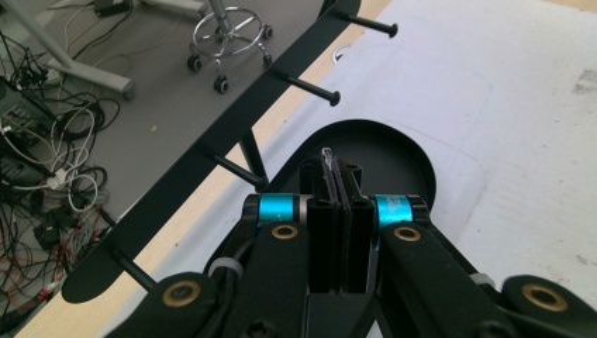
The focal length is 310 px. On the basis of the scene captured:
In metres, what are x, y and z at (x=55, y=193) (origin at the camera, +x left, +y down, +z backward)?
(0.958, 0.096, -1.194)

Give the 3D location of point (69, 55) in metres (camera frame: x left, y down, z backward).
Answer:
(1.227, -0.609, -1.623)

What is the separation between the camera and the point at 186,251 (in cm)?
33.1

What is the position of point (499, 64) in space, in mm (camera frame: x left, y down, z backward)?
(-273, -143, -414)

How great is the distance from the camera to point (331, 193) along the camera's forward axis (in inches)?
3.39

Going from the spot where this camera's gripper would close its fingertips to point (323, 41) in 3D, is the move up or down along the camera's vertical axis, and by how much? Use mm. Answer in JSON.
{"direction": "up", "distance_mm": 93}

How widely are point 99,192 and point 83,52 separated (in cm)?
92.1

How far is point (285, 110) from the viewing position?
1.353 ft

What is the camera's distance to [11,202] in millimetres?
1169

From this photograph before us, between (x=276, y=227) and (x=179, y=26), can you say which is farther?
(x=179, y=26)

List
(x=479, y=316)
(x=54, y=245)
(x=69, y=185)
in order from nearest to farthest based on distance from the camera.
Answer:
(x=479, y=316)
(x=54, y=245)
(x=69, y=185)

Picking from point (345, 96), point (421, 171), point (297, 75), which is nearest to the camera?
point (297, 75)

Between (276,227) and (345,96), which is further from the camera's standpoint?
(345,96)

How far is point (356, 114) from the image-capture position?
39.6 centimetres

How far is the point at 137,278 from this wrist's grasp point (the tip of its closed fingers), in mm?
97

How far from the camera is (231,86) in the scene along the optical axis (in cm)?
138.1

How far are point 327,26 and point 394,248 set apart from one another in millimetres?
175

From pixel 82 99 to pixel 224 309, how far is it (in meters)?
1.75

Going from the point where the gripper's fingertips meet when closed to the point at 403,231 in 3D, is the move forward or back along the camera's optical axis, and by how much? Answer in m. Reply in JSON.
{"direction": "back", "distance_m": 0.040}

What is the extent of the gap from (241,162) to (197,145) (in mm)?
215

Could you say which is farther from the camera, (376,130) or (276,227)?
(376,130)

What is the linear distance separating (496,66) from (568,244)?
0.24 m

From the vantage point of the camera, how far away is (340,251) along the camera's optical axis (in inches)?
3.23

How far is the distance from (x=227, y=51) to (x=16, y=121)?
0.93m

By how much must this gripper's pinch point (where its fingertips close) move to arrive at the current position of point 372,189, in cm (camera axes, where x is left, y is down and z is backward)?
(-7.2, 1.5, -22.7)

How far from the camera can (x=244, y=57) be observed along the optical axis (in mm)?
1462

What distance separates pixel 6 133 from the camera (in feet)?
4.05
